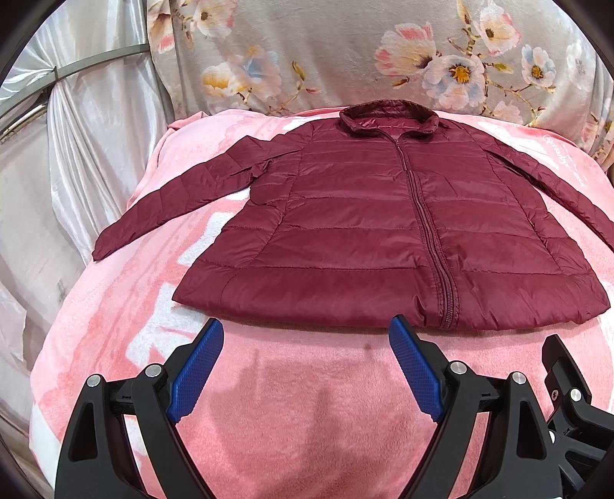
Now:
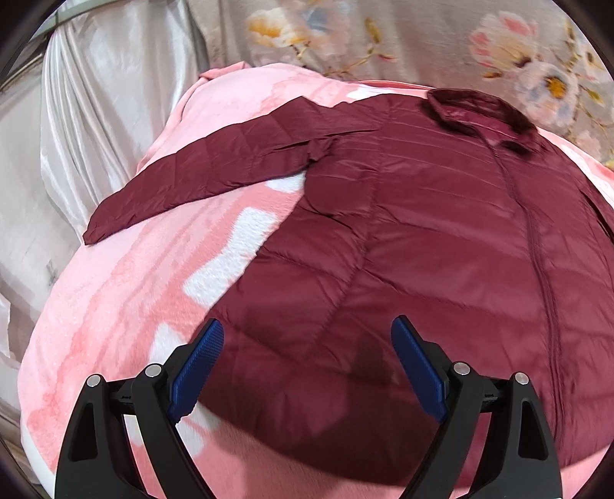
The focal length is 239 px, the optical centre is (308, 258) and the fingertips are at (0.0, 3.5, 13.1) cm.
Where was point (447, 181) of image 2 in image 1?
[345, 170]
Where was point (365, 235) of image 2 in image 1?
[283, 208]
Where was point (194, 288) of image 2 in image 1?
[184, 259]
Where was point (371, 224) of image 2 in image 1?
[287, 202]
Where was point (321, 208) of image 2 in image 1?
[259, 202]
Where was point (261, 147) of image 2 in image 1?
[221, 176]
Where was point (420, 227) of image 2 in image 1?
[318, 197]
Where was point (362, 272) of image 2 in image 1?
[280, 225]
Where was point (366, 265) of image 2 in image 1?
[283, 222]
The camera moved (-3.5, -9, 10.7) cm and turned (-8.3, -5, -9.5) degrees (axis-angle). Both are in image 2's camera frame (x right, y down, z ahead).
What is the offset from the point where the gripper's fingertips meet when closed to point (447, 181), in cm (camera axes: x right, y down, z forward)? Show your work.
Same point in image 1: (345, 170)
Lens distortion: too large to triangulate
Estimated depth ~ 21.2 cm
Right of the camera ~ 14.8 cm
Down from the camera ~ -8.1 cm
From the fingertips = (right, down, depth) - fingertips = (14.8, -8.1, 21.2) - (0.0, 3.5, 13.1) = (14.8, -11.6, 8.1) cm
Is that point where the fingertips would close? no
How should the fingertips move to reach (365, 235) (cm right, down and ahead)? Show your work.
Same point in image 1: (283, 208)
Lens distortion: small
With the camera's turn undone = (283, 208) rotated by (8.3, 5, 9.5) degrees = (315, 169)
Parallax in y = 169 - 235 = -66 px
Pixels from centre = 169 - 258 = -89 px
Depth = (focal length * move down - pixels from centre * move ahead) / parallax = (239 * (-9) - (-89) * 10.7) / (-66) = (-2151 - (-952.3)) / (-66) = -1198.7 / (-66) = 18.2 cm
Right of the camera ~ 4.5 cm
Down from the camera ~ -1.8 cm
From the fingertips = (right, down, depth) - fingertips = (4.5, -1.8, 18.2) - (0.0, 3.5, 13.1) = (4.5, -5.3, 5.1) cm
Is that point where the fingertips would close? no
